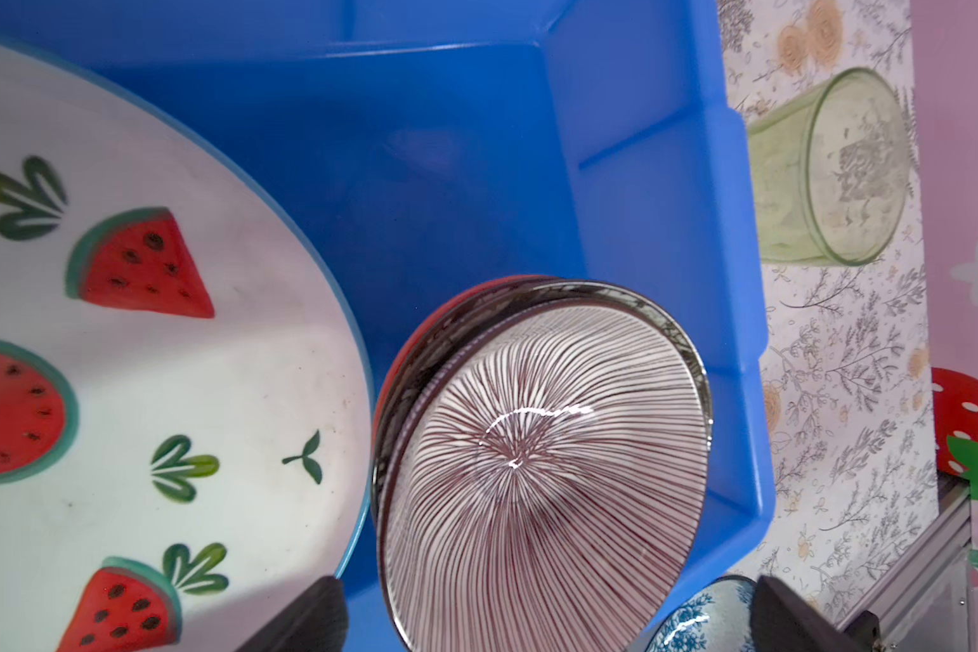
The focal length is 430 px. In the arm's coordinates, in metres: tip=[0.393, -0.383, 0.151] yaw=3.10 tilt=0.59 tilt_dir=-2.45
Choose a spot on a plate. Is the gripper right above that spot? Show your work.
Plate: at (165, 384)
Going straight down, the gripper lands at: (474, 506)
Gap right in the picture: about -0.090 m
Gap up in the picture: about 0.038 m
Picture right, in the arm's axes = (cos(yaw), sin(yaw)) = (cos(3.10), sin(3.10)) = (-0.999, 0.042)
Picture up, in the arm's axes = (-sin(yaw), cos(yaw)) = (-0.042, -0.999)
Move = gap right * picture right + gap up * picture up = -0.090 * (-0.999, 0.042) + 0.038 * (-0.042, -0.999) = (0.088, -0.042) m
Goal = tip + move = (0.393, -0.383) + (0.088, -0.042) = (0.481, -0.425) m
Distance to move = sqrt(0.088^2 + (-0.042)^2) = 0.098 m
Lined up (within 0.02 m)? 0.098 >= 0.02, so no
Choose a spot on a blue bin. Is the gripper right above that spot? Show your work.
Blue bin: at (482, 120)
Going straight down, the gripper lands at: (474, 506)
Gap right in the picture: about 0.027 m
Gap up in the picture: about 0.147 m
Picture right, in the arm's axes = (cos(yaw), sin(yaw)) = (cos(3.10), sin(3.10)) = (-0.999, 0.042)
Picture up, in the arm's axes = (-sin(yaw), cos(yaw)) = (-0.042, -0.999)
Move = gap right * picture right + gap up * picture up = 0.027 * (-0.999, 0.042) + 0.147 * (-0.042, -0.999) = (-0.033, -0.146) m
Goal = tip + move = (0.393, -0.383) + (-0.033, -0.146) = (0.360, -0.529) m
Distance to move = sqrt((-0.033)^2 + (-0.146)^2) = 0.150 m
Lined up (within 0.02 m)? 0.150 >= 0.02, so no
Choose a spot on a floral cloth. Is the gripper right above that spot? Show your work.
Floral cloth: at (816, 16)
Going straight down, the gripper lands at: (474, 506)
Gap right in the picture: about 0.278 m
Gap up in the picture: about 0.262 m
Picture right, in the arm's axes = (cos(yaw), sin(yaw)) = (cos(3.10), sin(3.10)) = (-0.999, 0.042)
Picture up, in the arm's axes = (-sin(yaw), cos(yaw)) = (-0.042, -0.999)
Move = gap right * picture right + gap up * picture up = 0.278 * (-0.999, 0.042) + 0.262 * (-0.042, -0.999) = (-0.289, -0.250) m
Goal = tip + move = (0.393, -0.383) + (-0.289, -0.250) = (0.104, -0.633) m
Distance to move = sqrt((-0.289)^2 + (-0.250)^2) = 0.382 m
Lined up (within 0.02 m)? 0.382 >= 0.02, so no
